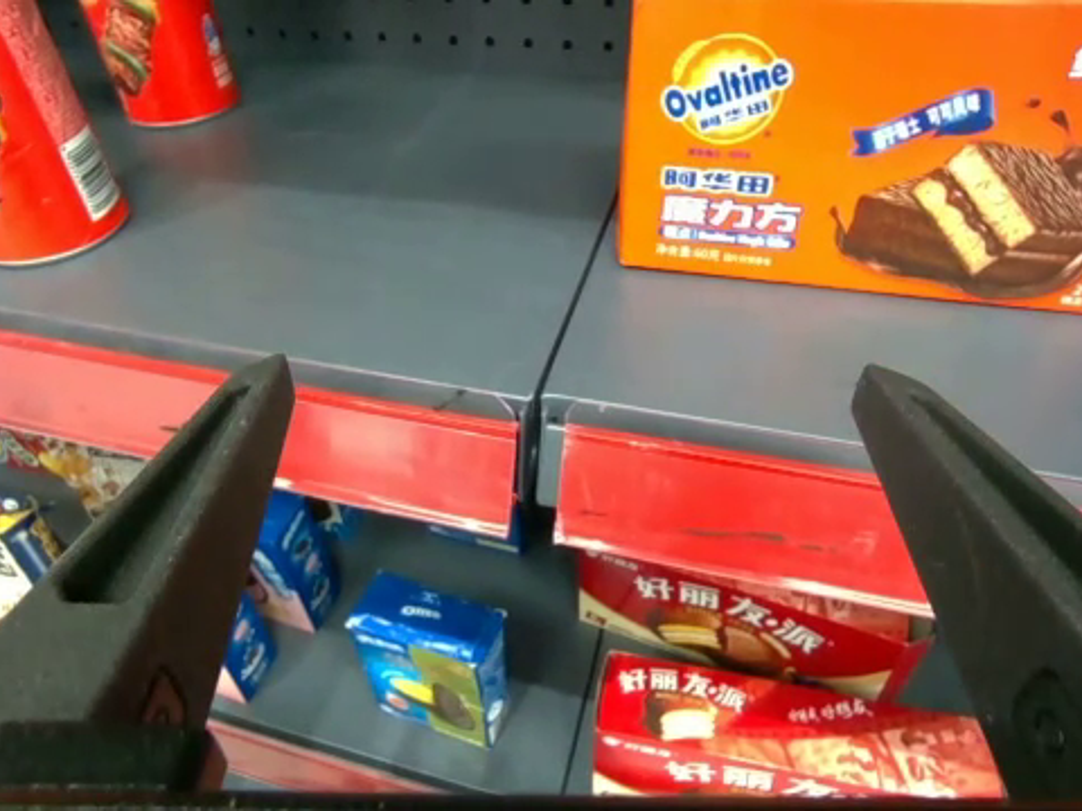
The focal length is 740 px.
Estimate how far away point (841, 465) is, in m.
0.224
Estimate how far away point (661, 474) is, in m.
0.232
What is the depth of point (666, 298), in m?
0.283
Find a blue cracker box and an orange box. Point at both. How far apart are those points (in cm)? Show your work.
Blue cracker box: at (427, 634), depth ≈ 49.8 cm
Orange box: at (932, 147), depth ≈ 23.6 cm
Gap in the image plane ≈ 31.2 cm
Depth gap = 49.8 - 23.6 = 26.2 cm
Straight-line distance = √(gap in the image plane² + depth gap²) = √(31.2² + 26.2²) = 40.7 cm
